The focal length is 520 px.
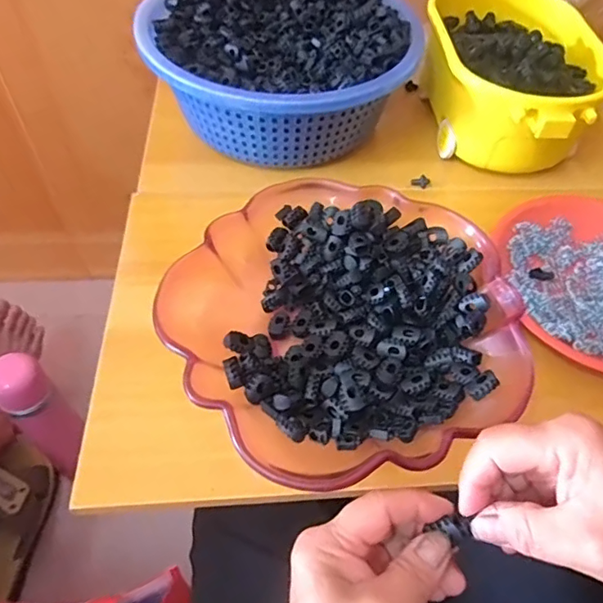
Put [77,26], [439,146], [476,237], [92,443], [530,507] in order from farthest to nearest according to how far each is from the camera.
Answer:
[77,26], [439,146], [476,237], [92,443], [530,507]

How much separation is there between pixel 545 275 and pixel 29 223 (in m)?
0.854

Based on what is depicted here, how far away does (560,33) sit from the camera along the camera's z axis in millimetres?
563

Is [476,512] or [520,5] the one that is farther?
[520,5]

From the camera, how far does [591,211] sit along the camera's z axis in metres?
0.492

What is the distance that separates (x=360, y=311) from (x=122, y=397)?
186 millimetres

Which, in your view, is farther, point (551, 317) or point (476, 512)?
point (551, 317)

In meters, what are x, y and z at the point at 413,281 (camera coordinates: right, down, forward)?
(0.089, -0.016, 0.411)

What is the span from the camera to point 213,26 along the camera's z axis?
0.519 m

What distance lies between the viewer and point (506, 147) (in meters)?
0.501

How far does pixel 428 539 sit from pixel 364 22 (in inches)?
18.65

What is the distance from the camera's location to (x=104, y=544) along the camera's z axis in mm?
814

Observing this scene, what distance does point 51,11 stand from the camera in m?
0.661

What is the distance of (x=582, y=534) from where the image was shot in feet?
0.712

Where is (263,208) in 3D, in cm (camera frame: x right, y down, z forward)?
(-3.1, -7.7, 43.3)

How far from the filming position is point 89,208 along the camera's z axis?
93.4 cm

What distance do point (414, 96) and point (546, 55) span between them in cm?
16.8

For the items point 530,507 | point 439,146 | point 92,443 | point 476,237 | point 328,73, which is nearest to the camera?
point 530,507

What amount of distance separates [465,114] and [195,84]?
258 millimetres

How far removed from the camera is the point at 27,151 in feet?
2.707

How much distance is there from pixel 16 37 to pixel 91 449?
0.577 metres

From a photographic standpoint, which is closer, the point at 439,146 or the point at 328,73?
the point at 328,73

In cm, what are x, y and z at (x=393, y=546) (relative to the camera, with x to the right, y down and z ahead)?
(5.0, 13.3, 28.3)
